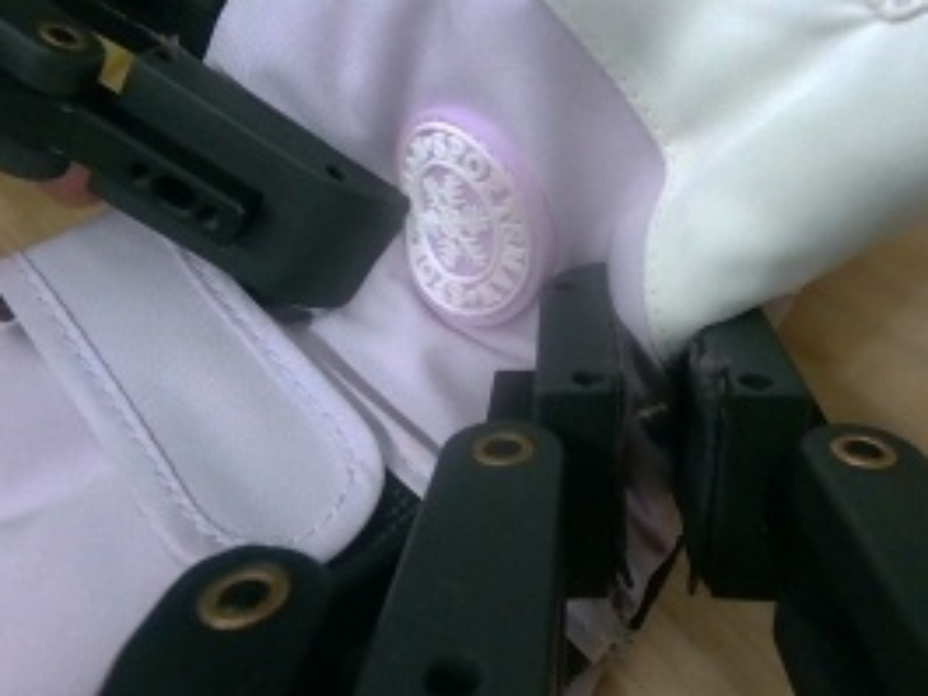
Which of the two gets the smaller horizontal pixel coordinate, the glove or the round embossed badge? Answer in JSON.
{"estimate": "the round embossed badge"}
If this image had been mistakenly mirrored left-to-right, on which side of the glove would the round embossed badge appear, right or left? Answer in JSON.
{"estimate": "right"}
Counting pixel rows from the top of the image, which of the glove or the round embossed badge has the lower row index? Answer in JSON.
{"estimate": "the glove"}
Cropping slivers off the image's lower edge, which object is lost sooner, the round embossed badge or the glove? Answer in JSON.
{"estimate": "the round embossed badge"}
